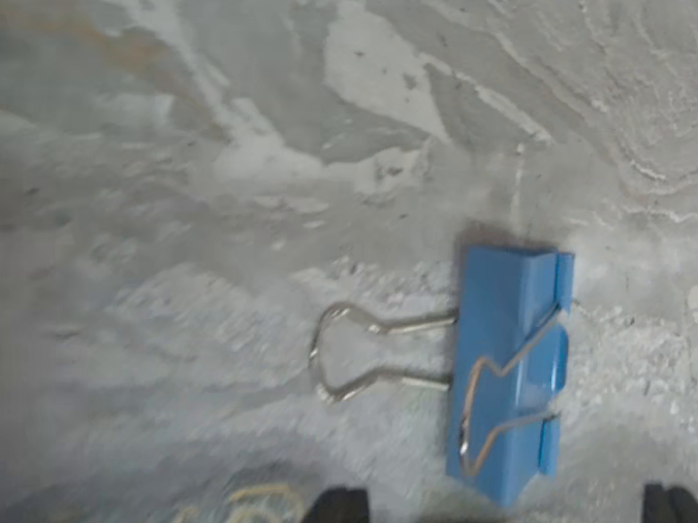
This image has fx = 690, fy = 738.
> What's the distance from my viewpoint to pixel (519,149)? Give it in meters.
Depth: 0.171 meters.
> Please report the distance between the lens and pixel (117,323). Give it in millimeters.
164 millimeters or so.
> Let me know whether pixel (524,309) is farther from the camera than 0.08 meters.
Yes.
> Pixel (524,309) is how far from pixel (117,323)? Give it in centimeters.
I get 8.7 centimeters.
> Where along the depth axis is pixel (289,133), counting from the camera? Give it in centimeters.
Pixel (289,133) sits about 16.3 centimeters away.
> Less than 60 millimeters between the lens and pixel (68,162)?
No.
